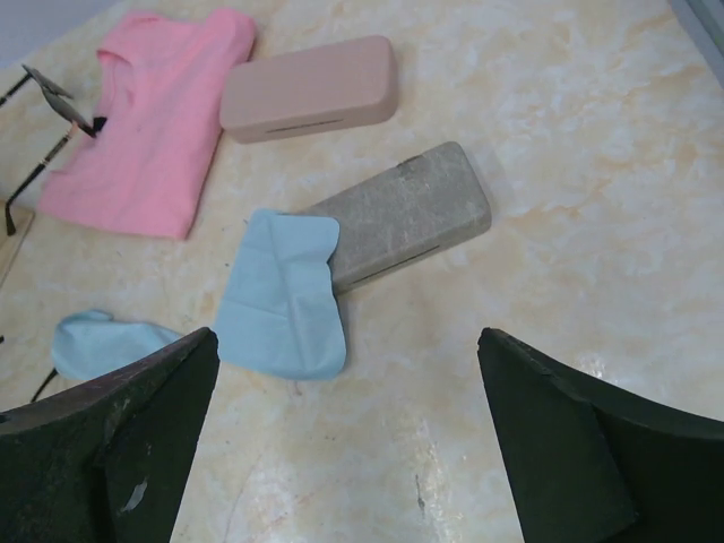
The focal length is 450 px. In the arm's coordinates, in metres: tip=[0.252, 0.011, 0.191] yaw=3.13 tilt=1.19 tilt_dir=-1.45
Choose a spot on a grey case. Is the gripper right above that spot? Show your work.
Grey case: pixel (423, 206)
Where the gripper would land: (438, 375)
Gap right in the image ≈ 0.002 m
Gap up in the image ≈ 0.115 m
Image right, in the arm's axes = (cos(yaw), sin(yaw)) = (cos(3.13), sin(3.13)) = (-1.000, 0.012)
Image up, in the arm's axes = (-sin(yaw), cos(yaw)) = (-0.012, -1.000)
Move = gap right × image right + gap up × image up = 0.002 × (-1.000, 0.012) + 0.115 × (-0.012, -1.000) = (-0.003, -0.115) m
Goal = tip + move = (0.252, 0.011) + (-0.003, -0.115) = (0.249, -0.104) m
Distance to move = √((-0.003)² + (-0.115)²) = 0.115 m
Lined up (within 0.02 m)? 0.115 ≥ 0.02, so no
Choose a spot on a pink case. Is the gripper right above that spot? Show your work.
Pink case: pixel (337, 85)
Where the gripper would land: (438, 375)
Gap right in the image ≈ -0.066 m
Gap up in the image ≈ 0.237 m
Image right, in the arm's axes = (cos(yaw), sin(yaw)) = (cos(3.13), sin(3.13)) = (-1.000, 0.012)
Image up, in the arm's axes = (-sin(yaw), cos(yaw)) = (-0.012, -1.000)
Move = gap right × image right + gap up × image up = -0.066 × (-1.000, 0.012) + 0.237 × (-0.012, -1.000) = (0.063, -0.238) m
Goal = tip + move = (0.252, 0.011) + (0.063, -0.238) = (0.315, -0.227) m
Distance to move = √(0.063² + (-0.238)²) = 0.246 m
Lined up (within 0.02 m)? 0.246 ≥ 0.02, so no
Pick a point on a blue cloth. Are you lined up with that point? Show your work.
Blue cloth: pixel (277, 327)
Where the gripper would land: (438, 375)
Gap right in the image ≈ -0.130 m
Gap up in the image ≈ 0.043 m
Image right, in the arm's axes = (cos(yaw), sin(yaw)) = (cos(3.13), sin(3.13)) = (-1.000, 0.012)
Image up, in the arm's axes = (-sin(yaw), cos(yaw)) = (-0.012, -1.000)
Move = gap right × image right + gap up × image up = -0.130 × (-1.000, 0.012) + 0.043 × (-0.012, -1.000) = (0.129, -0.045) m
Goal = tip + move = (0.252, 0.011) + (0.129, -0.045) = (0.381, -0.034) m
Distance to move = √(0.129² + (-0.045)²) = 0.137 m
Lined up (within 0.02 m)? 0.137 ≥ 0.02, so no
